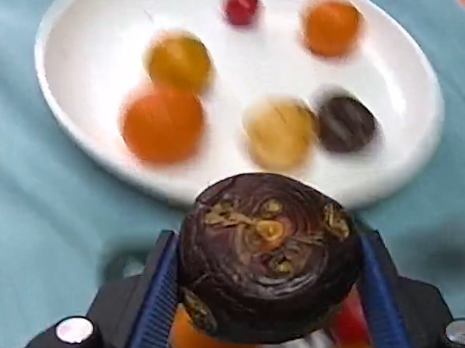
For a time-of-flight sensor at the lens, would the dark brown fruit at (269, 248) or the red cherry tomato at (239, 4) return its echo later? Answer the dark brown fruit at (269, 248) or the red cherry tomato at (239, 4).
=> The red cherry tomato
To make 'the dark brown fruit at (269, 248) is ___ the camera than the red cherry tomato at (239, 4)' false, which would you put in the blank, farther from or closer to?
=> Farther from
